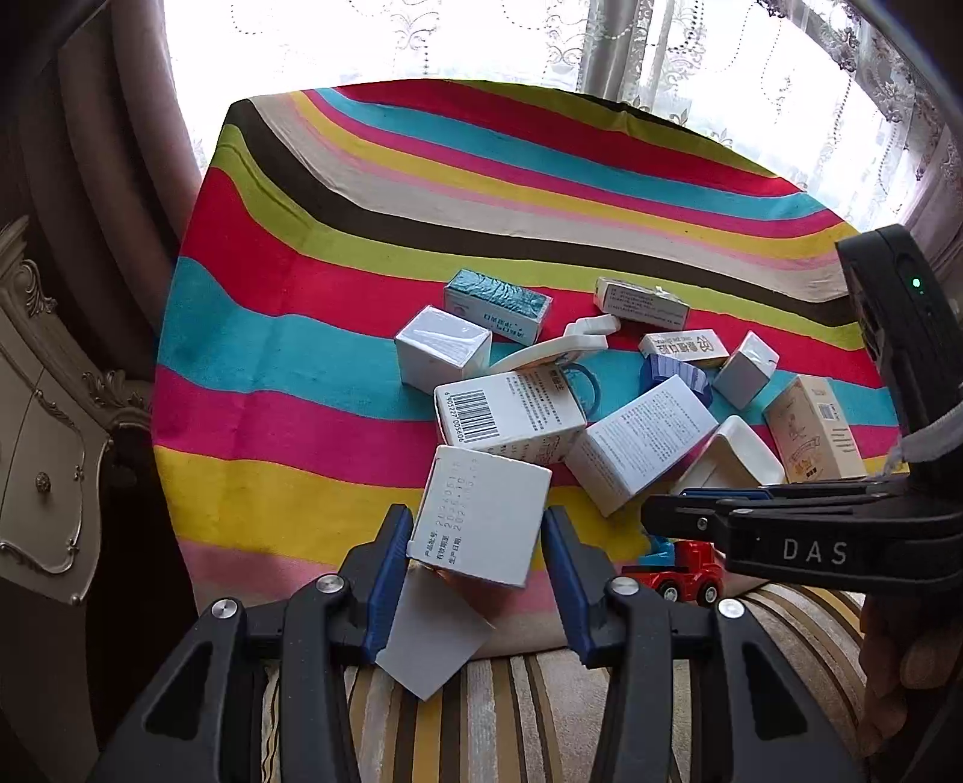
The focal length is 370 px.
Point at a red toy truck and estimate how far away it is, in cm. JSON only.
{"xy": [693, 577], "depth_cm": 13.8}
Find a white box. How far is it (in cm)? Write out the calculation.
Position in the image: (483, 504)
Endpoints: (463, 574), (494, 455)
Apparent size = √((494 − 463)² + (574 − 455)²) = 123 px
Physical size ≈ 3.8 cm
Depth = focal length × physical size / apparent size = 370 × 3.8 / 123 = 11.4 cm
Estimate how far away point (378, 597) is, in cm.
7.6
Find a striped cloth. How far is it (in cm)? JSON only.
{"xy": [339, 208], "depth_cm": 27.9}
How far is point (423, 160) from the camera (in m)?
0.359
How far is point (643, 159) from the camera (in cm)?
44.0
